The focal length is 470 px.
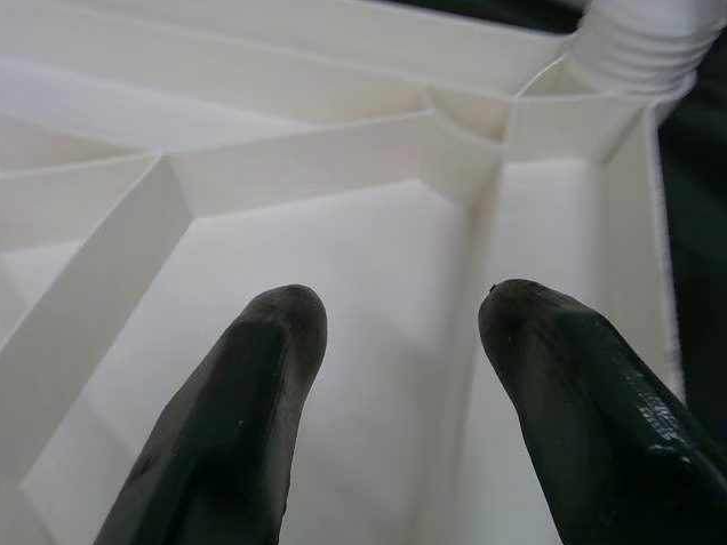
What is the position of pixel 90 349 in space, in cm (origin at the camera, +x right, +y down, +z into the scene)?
(-9.2, 2.6, 15.5)

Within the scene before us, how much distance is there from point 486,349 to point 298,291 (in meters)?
0.044

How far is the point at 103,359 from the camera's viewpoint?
6.24 inches

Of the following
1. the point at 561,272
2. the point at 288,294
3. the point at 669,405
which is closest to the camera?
the point at 669,405

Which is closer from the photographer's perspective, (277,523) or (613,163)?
(277,523)

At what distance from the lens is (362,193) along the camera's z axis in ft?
0.682

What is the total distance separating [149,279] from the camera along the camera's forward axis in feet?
0.595

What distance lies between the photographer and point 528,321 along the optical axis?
0.259 feet

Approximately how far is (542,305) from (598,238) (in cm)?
12.6

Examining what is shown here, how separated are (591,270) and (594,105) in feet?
0.264

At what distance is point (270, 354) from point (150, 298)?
0.125 metres

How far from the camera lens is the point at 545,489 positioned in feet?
0.251

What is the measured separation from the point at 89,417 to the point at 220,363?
0.354ft

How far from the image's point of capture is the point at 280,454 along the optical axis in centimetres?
6.7

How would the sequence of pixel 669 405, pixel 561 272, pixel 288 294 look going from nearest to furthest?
pixel 669 405 < pixel 288 294 < pixel 561 272

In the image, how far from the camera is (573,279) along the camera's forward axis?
0.568ft

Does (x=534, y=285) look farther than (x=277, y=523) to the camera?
Yes

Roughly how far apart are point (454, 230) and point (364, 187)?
45mm

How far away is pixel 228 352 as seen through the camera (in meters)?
0.069

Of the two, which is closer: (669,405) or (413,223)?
(669,405)

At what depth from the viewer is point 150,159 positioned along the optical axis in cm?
17.7

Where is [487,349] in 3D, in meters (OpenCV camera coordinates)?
(0.028, 0.017, 0.103)

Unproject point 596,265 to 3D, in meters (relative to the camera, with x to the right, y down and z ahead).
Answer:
(0.090, -0.003, 0.177)
